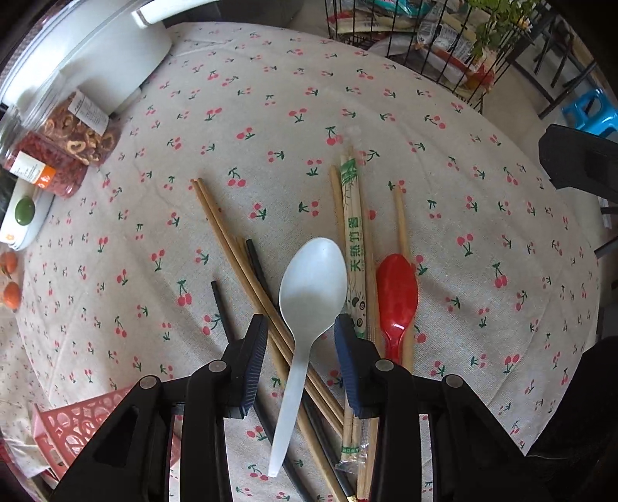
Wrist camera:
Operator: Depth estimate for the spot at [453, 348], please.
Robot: Approx. 0.122 m.
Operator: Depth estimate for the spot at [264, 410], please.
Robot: Approx. 0.128 m.
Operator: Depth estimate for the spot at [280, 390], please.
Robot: Approx. 0.130 m.
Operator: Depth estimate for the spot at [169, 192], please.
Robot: Approx. 0.158 m.
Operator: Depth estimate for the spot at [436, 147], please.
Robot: Approx. 0.143 m.
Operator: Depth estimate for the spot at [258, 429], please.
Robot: Approx. 0.125 m.
